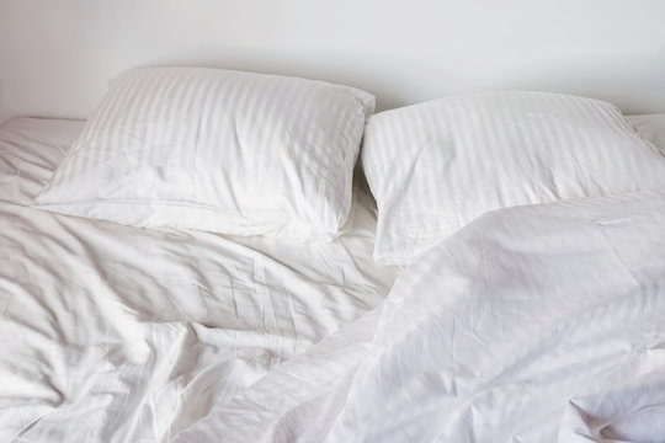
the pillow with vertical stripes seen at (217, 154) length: 0.7 meters
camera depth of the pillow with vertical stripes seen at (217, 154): 2.4 meters
